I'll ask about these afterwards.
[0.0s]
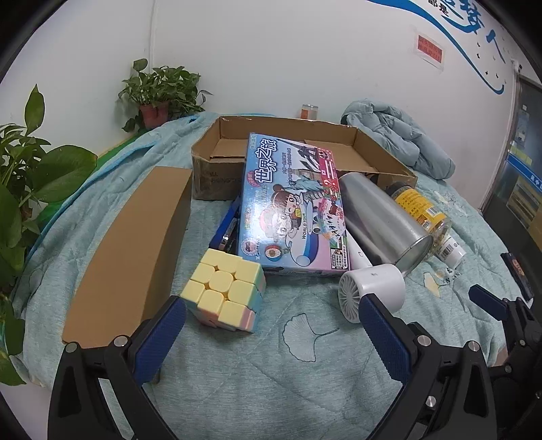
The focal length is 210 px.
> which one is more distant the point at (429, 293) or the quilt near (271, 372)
the point at (429, 293)
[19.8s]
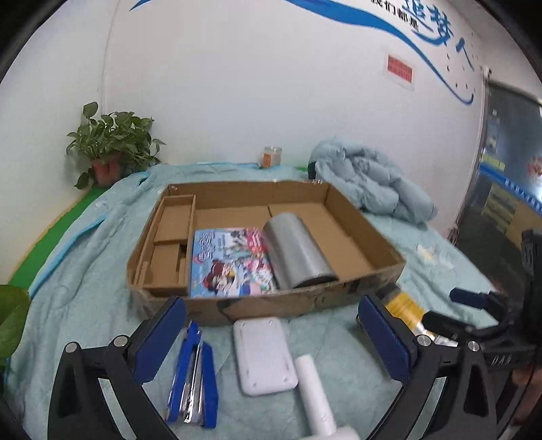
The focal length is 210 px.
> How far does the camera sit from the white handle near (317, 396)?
around 174 mm
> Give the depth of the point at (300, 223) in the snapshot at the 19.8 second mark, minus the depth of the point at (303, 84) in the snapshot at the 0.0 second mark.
-528 mm
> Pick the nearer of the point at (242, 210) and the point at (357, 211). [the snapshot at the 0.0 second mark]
the point at (242, 210)
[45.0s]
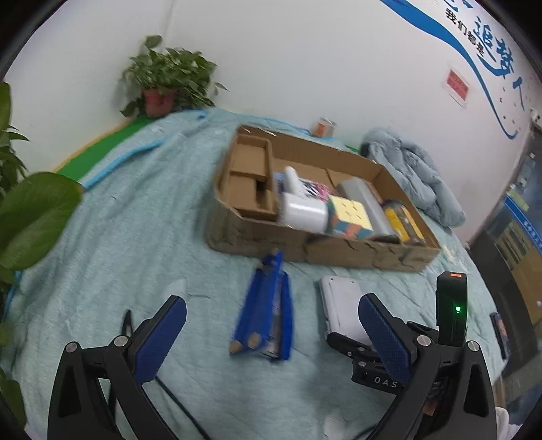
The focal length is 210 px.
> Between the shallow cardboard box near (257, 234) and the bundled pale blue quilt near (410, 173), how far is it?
around 638 mm
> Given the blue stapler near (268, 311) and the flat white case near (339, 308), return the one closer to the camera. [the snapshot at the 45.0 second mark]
the blue stapler
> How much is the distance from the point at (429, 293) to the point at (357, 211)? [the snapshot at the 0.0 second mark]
around 152 mm
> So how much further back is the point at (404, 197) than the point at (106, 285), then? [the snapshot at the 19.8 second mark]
around 290 mm
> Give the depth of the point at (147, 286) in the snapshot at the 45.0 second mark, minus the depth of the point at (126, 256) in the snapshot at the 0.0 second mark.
72 mm
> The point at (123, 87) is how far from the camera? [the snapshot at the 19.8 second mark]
around 614 mm
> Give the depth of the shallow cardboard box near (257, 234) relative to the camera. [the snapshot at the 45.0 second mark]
around 274 mm
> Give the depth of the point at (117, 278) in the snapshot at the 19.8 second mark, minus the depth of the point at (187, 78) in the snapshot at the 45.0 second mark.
-243 mm
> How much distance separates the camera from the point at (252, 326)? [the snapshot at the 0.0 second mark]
around 160 mm
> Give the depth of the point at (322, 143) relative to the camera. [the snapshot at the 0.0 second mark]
around 604 mm
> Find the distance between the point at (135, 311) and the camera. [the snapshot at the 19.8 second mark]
around 264 mm
